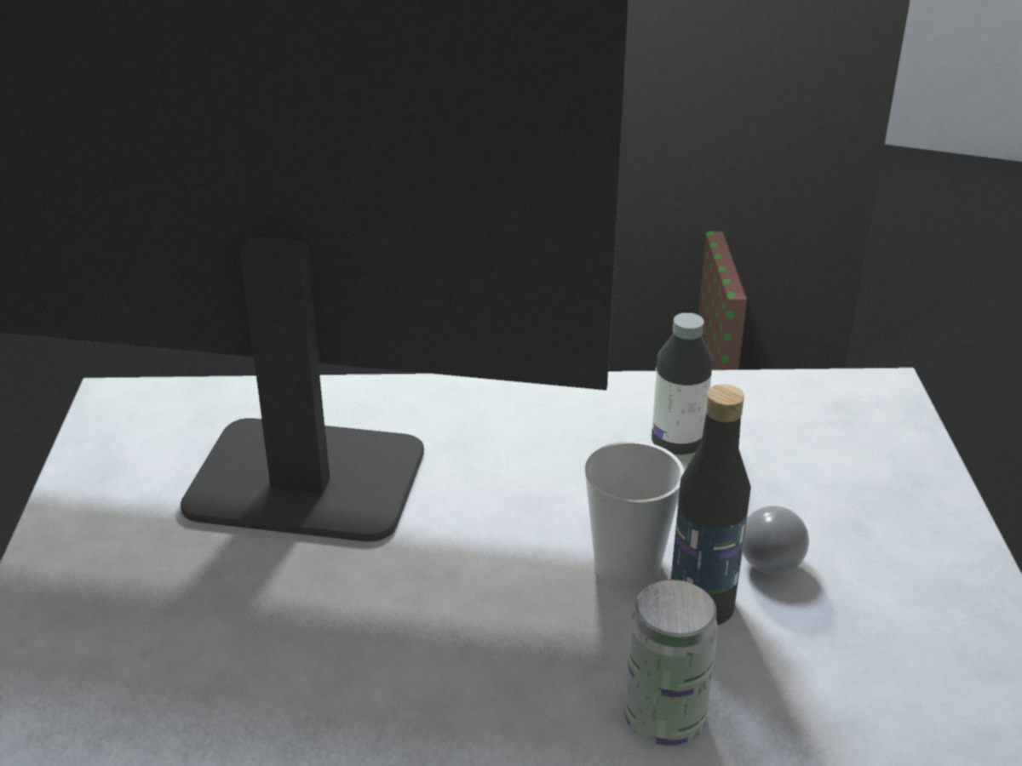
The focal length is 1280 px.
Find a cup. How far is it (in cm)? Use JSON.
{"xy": [631, 523], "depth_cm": 112.5}
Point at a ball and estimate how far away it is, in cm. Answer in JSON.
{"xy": [775, 540], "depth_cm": 115.9}
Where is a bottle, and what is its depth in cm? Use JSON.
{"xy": [681, 387], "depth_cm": 130.5}
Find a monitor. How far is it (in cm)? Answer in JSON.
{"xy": [316, 211], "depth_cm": 113.4}
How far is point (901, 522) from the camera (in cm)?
126.2
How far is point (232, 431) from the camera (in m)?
1.369
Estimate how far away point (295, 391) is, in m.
1.215
